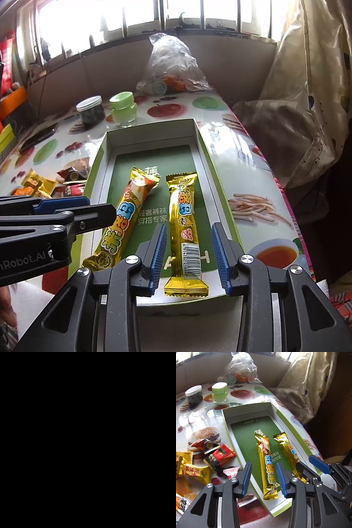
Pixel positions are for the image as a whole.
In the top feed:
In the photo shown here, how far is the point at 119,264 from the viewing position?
0.233 ft

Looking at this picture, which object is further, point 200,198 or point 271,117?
point 271,117

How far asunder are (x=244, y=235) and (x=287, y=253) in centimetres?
5.1

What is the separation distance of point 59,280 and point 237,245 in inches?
7.56

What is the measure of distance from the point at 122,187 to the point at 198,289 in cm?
15.5

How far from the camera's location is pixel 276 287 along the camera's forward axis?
5.6 centimetres

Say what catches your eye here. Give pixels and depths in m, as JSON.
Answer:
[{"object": "open green box", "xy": [101, 154], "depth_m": 0.228}]

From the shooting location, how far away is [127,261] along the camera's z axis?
75mm

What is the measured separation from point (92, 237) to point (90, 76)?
632 mm

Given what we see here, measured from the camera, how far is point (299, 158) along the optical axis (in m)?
0.418

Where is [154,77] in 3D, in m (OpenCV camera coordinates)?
(-0.068, -0.301, 0.442)

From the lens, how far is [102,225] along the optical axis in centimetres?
11.4

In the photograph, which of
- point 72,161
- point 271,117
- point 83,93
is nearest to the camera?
point 72,161

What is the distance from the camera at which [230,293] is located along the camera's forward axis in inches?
2.38

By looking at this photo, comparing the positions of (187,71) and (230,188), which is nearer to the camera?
(230,188)

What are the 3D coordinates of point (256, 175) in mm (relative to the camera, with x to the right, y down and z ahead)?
(106, -2, 204)

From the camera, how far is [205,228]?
16.1 centimetres

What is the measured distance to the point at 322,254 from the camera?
45.9cm
